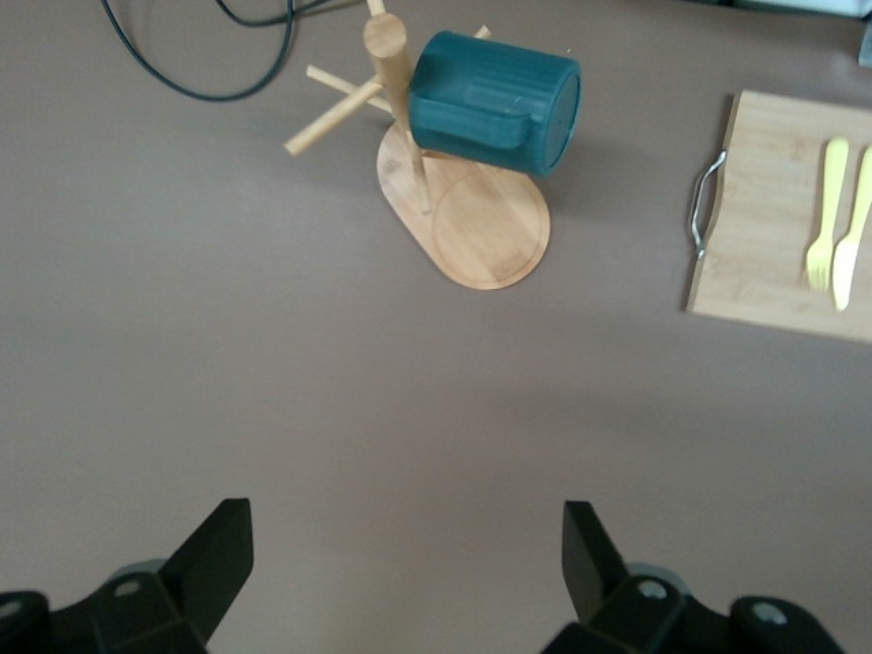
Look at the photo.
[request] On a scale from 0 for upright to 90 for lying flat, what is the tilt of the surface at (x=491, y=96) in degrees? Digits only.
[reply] 82
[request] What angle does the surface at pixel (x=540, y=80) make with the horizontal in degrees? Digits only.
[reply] 20
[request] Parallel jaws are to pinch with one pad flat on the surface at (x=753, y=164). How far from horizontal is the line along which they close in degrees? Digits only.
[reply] 90
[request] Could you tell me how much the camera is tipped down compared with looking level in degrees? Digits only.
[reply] 83
